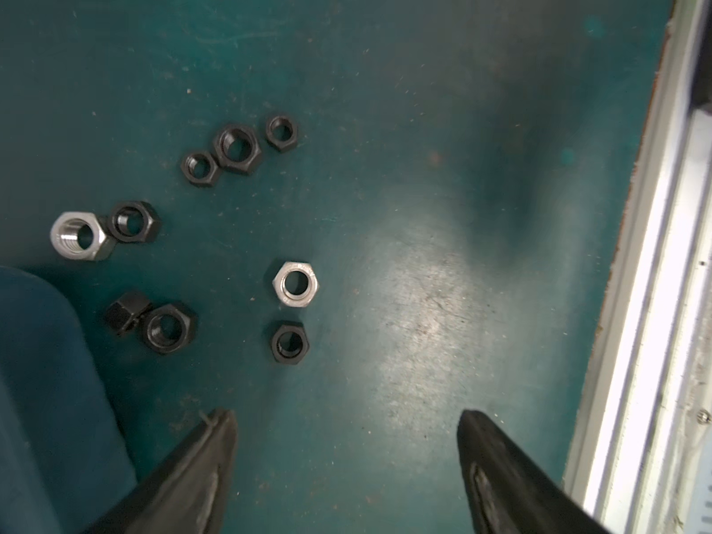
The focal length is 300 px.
If the gripper swept sideways toward the shiny silver nut at (74, 223), which of its sides, right or left, would the gripper reach first, as seen from the camera?
A) left B) right
-> B
Would a line sliding down from the top of the photo reach the black nut at (157, 338) before the shiny silver nut at (74, 223)?
A) yes B) no
-> B
Would rotating the camera to the right push the black nut at (157, 338) further from the centre of view?
A) yes B) no
-> A
Sweeping sideways from the photo's centre, which direction gets you to the shiny silver nut at (74, 223) before you hit the edge, right or left?
A) left B) right
-> A
